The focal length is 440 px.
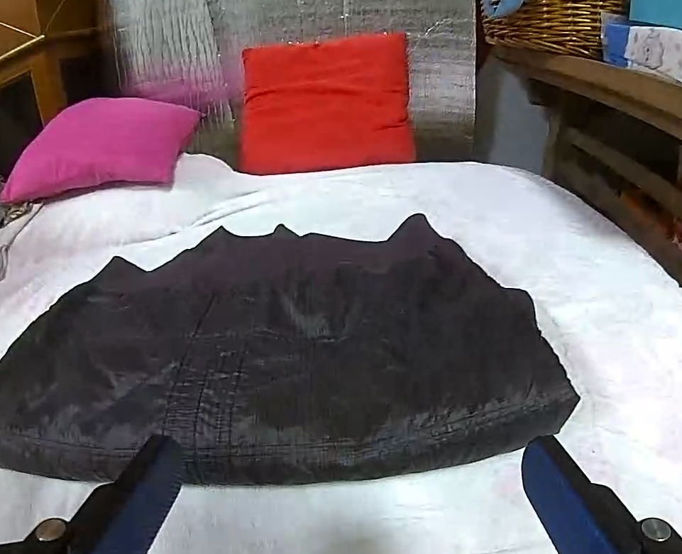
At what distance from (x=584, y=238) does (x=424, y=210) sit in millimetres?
240

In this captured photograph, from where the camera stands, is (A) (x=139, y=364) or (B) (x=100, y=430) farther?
(A) (x=139, y=364)

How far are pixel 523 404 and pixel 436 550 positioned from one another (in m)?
0.110

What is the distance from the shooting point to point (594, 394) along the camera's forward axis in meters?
0.321

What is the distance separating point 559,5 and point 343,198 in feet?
1.690

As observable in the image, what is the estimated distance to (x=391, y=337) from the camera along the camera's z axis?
0.323 meters

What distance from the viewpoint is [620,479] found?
0.817 feet

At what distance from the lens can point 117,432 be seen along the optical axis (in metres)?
0.263

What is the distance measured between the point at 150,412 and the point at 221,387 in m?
0.055

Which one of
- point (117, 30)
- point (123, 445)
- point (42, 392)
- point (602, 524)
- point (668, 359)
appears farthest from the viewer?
point (117, 30)

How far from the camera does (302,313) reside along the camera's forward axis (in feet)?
1.145

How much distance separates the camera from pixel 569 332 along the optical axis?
0.387 m

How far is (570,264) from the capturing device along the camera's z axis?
19.02 inches

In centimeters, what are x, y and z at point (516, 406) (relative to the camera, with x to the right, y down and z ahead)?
(11.3, 8.3, 25.7)

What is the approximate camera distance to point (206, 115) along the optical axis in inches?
42.60

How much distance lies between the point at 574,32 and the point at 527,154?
549mm

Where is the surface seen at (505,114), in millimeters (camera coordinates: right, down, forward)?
(434, -441, 1053)

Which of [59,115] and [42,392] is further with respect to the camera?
[59,115]

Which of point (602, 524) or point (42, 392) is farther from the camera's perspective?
point (42, 392)

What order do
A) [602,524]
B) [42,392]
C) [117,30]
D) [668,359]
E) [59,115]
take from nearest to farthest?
[602,524] < [42,392] < [668,359] < [59,115] < [117,30]

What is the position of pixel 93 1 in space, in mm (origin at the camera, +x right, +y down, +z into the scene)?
(-695, -792, 901)

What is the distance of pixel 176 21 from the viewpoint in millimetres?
930

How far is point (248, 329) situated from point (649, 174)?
79.2 cm
